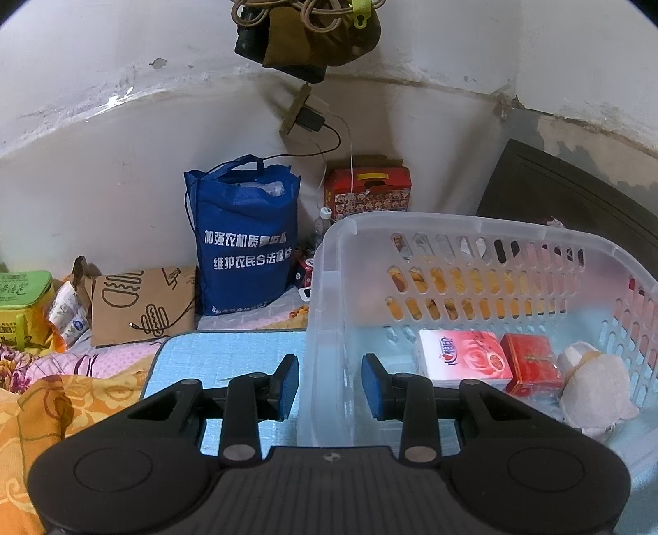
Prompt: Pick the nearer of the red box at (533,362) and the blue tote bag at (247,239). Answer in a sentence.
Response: Measured from the camera, the closer of the red box at (533,362) and the blue tote bag at (247,239) is the red box.

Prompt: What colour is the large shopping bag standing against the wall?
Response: Blue

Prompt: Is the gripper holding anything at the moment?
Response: No, both grippers are open and not holding anything.

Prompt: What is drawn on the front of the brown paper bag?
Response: Black line drawings, including a burger

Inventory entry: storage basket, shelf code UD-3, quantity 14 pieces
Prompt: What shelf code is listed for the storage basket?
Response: UD-3

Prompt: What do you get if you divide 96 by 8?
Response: 12

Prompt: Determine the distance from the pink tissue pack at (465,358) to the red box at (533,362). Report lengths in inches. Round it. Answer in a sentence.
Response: The real-world distance between the pink tissue pack at (465,358) and the red box at (533,362) is approximately 2 in.

